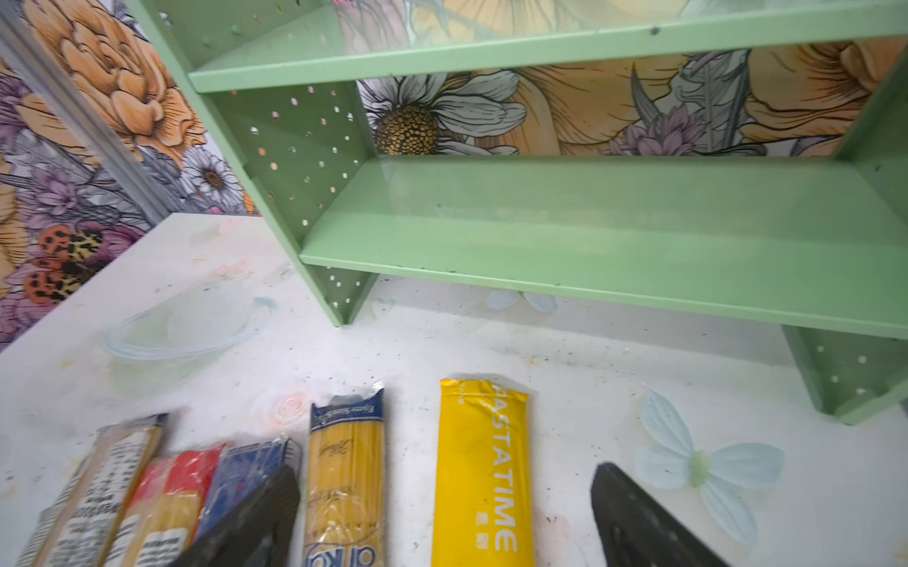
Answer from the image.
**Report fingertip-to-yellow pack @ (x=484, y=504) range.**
0.179 m.

